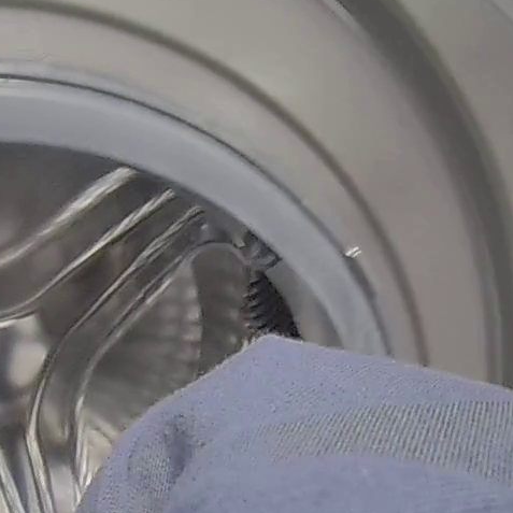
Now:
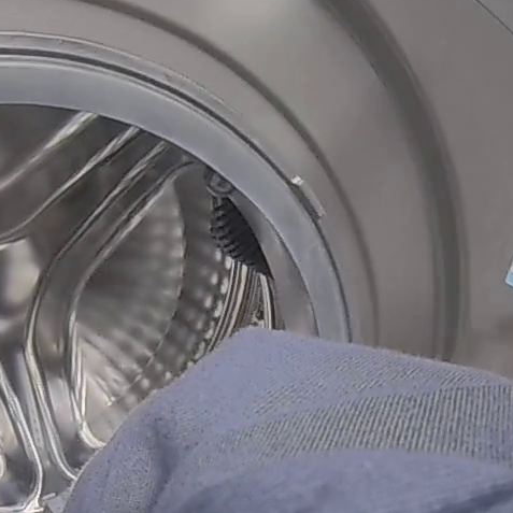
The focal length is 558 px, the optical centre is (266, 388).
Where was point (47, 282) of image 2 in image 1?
[54, 363]
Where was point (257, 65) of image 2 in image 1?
[309, 114]
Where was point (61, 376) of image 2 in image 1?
[66, 464]
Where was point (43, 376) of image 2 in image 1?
[46, 464]
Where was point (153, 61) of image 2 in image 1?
[191, 103]
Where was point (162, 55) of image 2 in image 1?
[202, 96]
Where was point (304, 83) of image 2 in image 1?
[361, 138]
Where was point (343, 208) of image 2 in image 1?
[399, 284]
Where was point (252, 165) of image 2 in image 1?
[300, 230]
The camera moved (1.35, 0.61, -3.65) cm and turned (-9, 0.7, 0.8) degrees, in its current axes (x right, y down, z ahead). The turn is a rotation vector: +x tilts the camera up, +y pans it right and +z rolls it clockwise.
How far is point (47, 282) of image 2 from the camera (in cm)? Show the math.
In image 1: (54, 363)
Lens distortion: too large to triangulate
Depth ≈ 45.5 cm
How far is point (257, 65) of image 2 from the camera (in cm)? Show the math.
In image 1: (309, 114)
Lens distortion: too large to triangulate
Depth ≈ 19.0 cm
